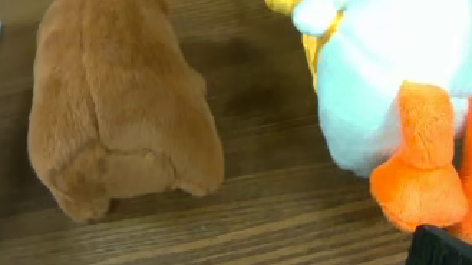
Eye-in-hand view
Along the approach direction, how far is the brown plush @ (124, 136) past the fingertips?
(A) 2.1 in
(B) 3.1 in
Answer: (B) 3.1 in
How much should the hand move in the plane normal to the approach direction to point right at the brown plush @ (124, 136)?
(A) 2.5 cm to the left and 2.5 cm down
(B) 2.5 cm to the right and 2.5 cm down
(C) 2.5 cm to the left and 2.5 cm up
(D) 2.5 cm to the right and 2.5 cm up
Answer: (A) 2.5 cm to the left and 2.5 cm down
